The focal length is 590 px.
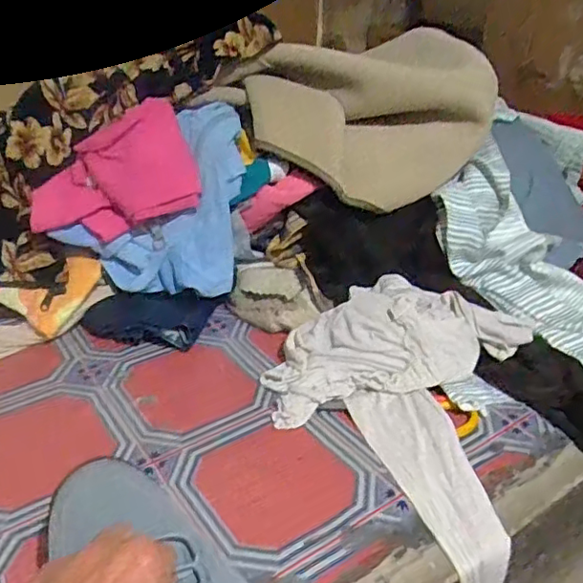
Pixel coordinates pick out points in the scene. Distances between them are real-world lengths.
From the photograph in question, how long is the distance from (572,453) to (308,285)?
1.211 feet

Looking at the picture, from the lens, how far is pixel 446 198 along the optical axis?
2.537ft

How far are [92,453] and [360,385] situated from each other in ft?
1.101

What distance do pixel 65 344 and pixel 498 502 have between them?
0.524m

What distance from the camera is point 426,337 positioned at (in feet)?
2.195

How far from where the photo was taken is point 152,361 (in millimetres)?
697

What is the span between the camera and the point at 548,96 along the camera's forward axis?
1.351 meters

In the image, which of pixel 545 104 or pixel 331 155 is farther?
pixel 545 104

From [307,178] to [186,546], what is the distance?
1.686 feet

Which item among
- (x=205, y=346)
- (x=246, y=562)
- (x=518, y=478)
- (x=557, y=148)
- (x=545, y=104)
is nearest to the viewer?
(x=246, y=562)

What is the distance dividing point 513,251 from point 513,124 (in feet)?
0.741

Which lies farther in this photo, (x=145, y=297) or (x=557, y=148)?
(x=557, y=148)

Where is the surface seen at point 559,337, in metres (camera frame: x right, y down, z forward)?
(0.324, 0.056, 0.720)

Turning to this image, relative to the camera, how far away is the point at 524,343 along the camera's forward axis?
69.7 centimetres

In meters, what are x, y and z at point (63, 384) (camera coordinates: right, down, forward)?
(-0.250, 0.102, 0.653)

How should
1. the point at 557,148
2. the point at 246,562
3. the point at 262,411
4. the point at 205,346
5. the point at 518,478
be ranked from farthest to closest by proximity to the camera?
1. the point at 557,148
2. the point at 205,346
3. the point at 262,411
4. the point at 518,478
5. the point at 246,562

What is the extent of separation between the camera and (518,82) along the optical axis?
4.663 feet

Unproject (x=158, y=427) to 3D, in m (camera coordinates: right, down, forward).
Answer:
(-0.136, 0.139, 0.606)

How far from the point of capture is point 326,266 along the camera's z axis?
794 mm

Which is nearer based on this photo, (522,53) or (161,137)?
(161,137)

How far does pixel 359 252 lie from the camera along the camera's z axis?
78.0 centimetres

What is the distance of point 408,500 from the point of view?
528 millimetres

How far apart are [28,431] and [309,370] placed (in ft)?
1.115
